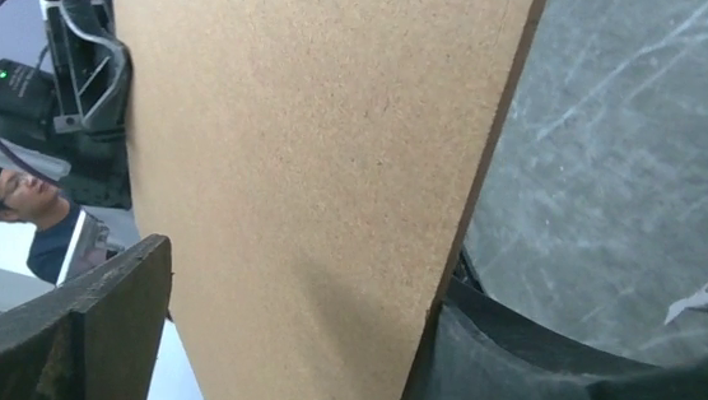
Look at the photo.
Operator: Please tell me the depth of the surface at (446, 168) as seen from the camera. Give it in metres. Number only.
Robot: 0.091
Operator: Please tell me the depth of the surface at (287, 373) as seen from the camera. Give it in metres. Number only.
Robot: 0.176
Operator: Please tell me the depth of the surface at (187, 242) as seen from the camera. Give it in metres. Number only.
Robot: 0.276
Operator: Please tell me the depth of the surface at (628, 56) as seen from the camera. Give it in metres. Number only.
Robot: 0.430
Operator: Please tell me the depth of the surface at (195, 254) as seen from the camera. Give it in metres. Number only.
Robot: 0.264
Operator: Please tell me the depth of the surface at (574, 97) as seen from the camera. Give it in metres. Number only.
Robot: 0.469
